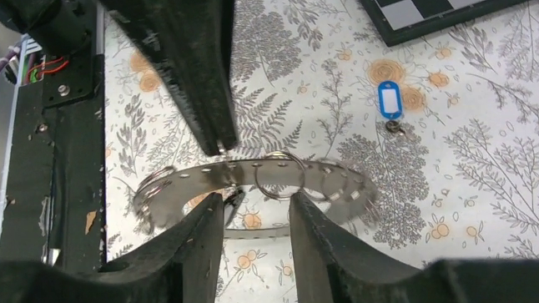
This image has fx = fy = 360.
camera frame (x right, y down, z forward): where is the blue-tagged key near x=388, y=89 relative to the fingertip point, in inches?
(5.6, -3.5, 9.5)
